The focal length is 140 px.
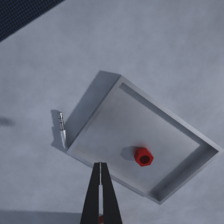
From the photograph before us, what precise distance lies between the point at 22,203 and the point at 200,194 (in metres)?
0.356

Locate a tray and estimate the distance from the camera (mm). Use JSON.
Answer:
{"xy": [140, 130], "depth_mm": 240}

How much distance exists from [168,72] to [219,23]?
0.260 ft

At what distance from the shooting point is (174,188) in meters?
0.271

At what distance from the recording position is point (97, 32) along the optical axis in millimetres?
189

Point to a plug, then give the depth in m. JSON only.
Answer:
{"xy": [63, 130], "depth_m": 0.219}

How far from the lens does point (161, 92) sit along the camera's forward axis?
8.87 inches

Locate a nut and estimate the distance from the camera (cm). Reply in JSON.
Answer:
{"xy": [145, 160], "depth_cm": 25.2}

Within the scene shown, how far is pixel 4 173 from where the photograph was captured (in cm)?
24.6

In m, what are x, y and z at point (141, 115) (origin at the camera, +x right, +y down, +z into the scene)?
(0.044, 0.005, 0.231)

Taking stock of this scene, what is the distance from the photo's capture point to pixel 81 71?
0.202 m

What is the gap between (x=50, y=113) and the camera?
21.7cm

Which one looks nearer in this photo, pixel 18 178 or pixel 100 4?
pixel 100 4

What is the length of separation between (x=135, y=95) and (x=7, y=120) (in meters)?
0.206

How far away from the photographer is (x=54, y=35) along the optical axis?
184mm

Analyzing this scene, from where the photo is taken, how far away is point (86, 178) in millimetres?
266

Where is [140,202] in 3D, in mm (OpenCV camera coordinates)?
(57, 183, 298)

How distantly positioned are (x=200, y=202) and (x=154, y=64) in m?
0.289
